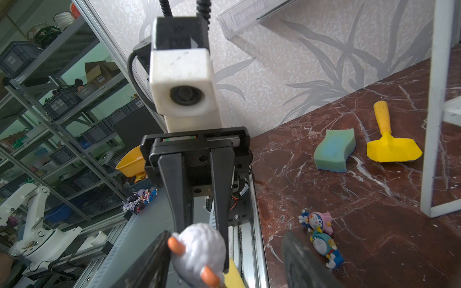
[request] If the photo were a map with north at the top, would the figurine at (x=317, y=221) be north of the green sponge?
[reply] no
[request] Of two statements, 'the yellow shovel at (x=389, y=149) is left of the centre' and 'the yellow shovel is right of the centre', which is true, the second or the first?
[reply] the second
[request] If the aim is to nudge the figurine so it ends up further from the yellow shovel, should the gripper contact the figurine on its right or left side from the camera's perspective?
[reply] right
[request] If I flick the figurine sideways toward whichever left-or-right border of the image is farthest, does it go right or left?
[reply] left
